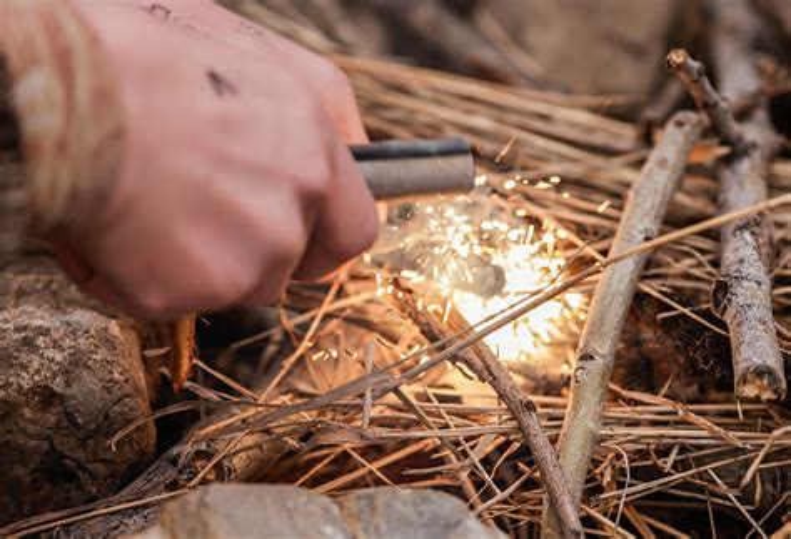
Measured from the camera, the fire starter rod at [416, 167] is 436 millimetres away.
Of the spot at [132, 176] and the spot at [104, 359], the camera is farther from the spot at [104, 359].
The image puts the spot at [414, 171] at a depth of 435 millimetres.
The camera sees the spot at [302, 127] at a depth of 392 millimetres.
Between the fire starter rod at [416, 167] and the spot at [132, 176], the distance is 101 millimetres.
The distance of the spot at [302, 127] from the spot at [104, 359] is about 151 millimetres.
